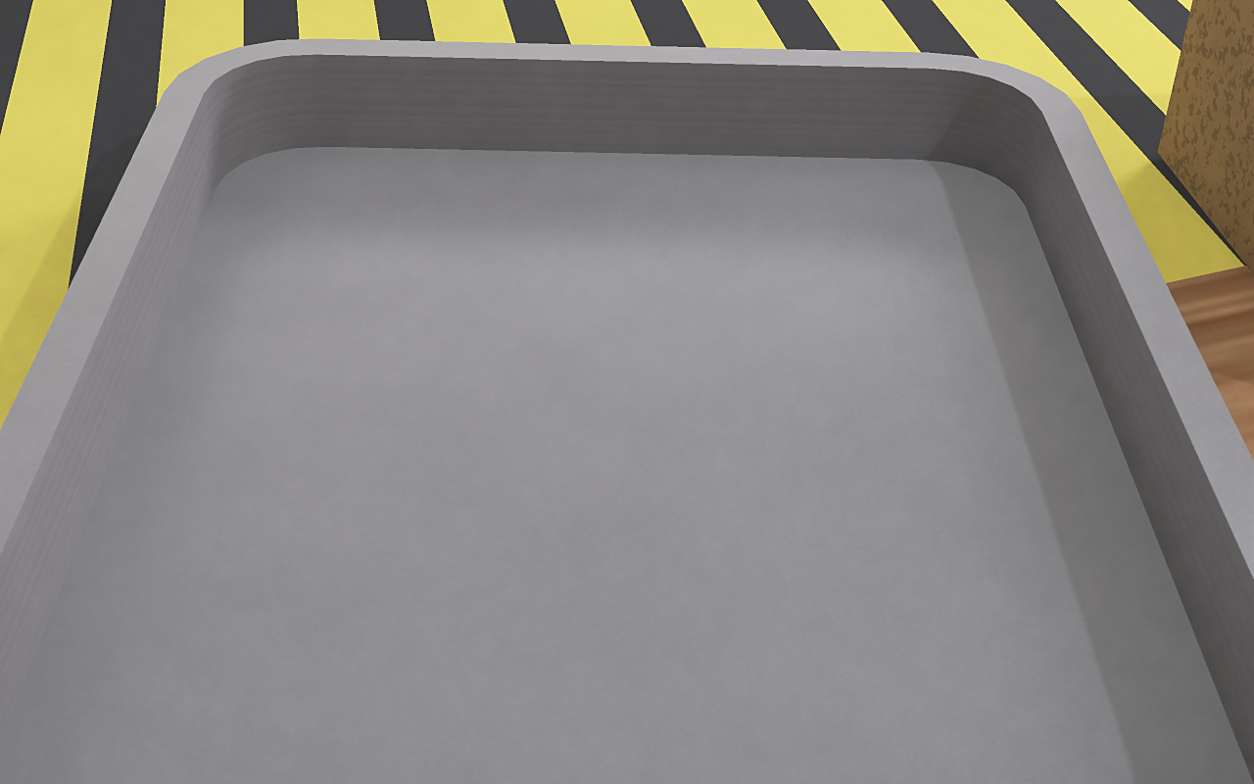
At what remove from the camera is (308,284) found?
0.999 ft

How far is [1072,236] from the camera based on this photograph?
0.989 ft

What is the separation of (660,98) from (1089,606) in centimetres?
14.5

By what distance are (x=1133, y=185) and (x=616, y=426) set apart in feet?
0.454

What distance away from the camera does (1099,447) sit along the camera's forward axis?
0.272m

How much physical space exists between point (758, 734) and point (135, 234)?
5.19 inches

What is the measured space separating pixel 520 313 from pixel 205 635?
0.296 ft

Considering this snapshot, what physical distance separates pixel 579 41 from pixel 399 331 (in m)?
0.131

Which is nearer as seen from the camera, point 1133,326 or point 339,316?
point 1133,326

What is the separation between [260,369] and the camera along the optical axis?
11.13 inches

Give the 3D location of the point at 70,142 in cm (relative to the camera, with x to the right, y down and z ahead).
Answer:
(-11.4, -5.1, 35.2)

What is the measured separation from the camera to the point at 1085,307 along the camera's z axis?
0.292m

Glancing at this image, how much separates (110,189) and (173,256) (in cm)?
4.6

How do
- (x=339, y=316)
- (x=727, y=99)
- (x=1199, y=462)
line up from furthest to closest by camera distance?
(x=727, y=99) > (x=339, y=316) > (x=1199, y=462)

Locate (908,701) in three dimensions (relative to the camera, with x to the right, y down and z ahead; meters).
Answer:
(0.037, 0.041, 0.225)

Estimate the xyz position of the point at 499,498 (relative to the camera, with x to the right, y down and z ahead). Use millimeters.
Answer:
(-19, 16, 257)

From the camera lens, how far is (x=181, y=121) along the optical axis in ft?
1.019

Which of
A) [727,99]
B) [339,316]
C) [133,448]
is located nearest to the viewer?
[133,448]

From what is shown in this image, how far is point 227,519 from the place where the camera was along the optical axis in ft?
0.825

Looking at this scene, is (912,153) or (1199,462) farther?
(912,153)

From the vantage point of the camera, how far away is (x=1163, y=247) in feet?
1.082

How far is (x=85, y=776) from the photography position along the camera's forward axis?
211mm

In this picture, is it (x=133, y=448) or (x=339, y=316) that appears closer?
(x=133, y=448)
